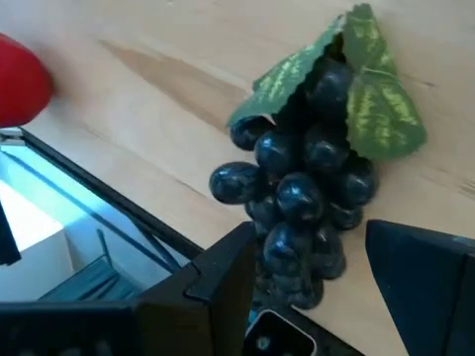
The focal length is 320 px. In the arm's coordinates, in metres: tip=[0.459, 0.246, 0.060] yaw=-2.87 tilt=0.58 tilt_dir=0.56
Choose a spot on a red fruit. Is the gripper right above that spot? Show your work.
Red fruit: at (5, 78)
Spot straight below the gripper: (340, 202)
Offset right in the image ≈ -0.233 m
Offset up in the image ≈ 0.023 m
Image right, in the arm's axes = (cos(yaw), sin(yaw)) = (cos(-2.87), sin(-2.87)) = (-0.963, -0.268)
Image up, in the arm's axes = (-sin(yaw), cos(yaw)) = (0.268, -0.963)
Move = offset right × image right + offset up × image up = -0.233 × (-0.963, -0.268) + 0.023 × (0.268, -0.963) = (0.231, 0.040) m
New position = tip + move = (0.459, 0.246) + (0.231, 0.040) = (0.690, 0.286) m
Length of the move = √(0.231² + 0.040²) = 0.234 m
Lined up (within 0.02 m)? 0.234 ≥ 0.02, so no
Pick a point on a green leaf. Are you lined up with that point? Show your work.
Green leaf: at (386, 129)
Spot straight below the gripper: (340, 202)
Offset right in the image ≈ 0.009 m
Offset up in the image ≈ 0.028 m
Image right, in the arm's axes = (cos(yaw), sin(yaw)) = (cos(-2.87), sin(-2.87)) = (-0.963, -0.268)
Image up, in the arm's axes = (-sin(yaw), cos(yaw)) = (0.268, -0.963)
Move = offset right × image right + offset up × image up = 0.009 × (-0.963, -0.268) + 0.028 × (0.268, -0.963) = (-0.001, -0.029) m
New position = tip + move = (0.459, 0.246) + (-0.001, -0.029) = (0.458, 0.217) m
Length of the move = √((-0.001)² + (-0.029)²) = 0.029 m
Lined up (within 0.02 m)? 0.029 ≥ 0.02, so no
